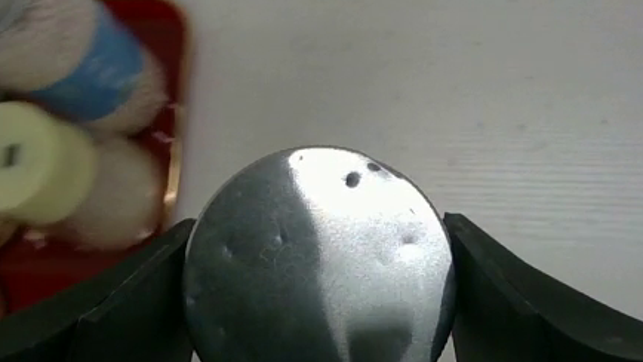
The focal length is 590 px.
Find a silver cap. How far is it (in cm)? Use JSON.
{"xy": [319, 284], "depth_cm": 10.8}
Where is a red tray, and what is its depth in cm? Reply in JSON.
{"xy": [33, 267], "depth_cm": 32.9}
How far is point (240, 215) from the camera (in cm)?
11.3
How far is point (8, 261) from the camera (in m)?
0.332
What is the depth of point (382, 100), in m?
0.335
